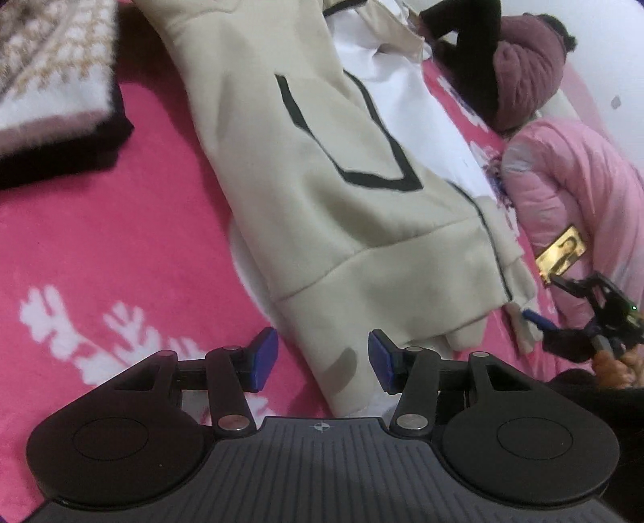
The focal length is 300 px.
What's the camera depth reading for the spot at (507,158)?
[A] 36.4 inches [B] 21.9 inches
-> B
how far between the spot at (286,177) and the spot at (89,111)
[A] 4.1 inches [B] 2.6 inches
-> A
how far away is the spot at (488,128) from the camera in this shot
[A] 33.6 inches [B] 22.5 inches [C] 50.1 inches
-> A
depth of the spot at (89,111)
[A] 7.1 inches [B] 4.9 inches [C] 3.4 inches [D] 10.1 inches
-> C
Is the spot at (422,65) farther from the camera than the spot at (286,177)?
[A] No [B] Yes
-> B
